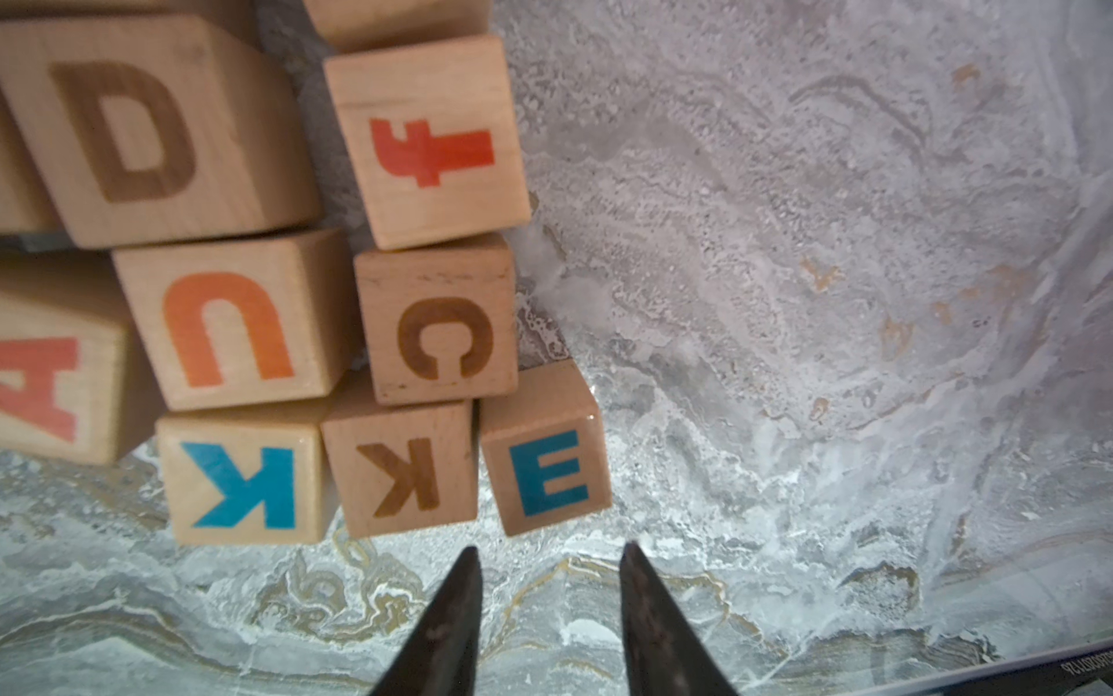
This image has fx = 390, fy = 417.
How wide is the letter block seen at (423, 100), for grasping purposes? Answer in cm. 2.9 cm
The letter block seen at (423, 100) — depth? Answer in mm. 66 mm
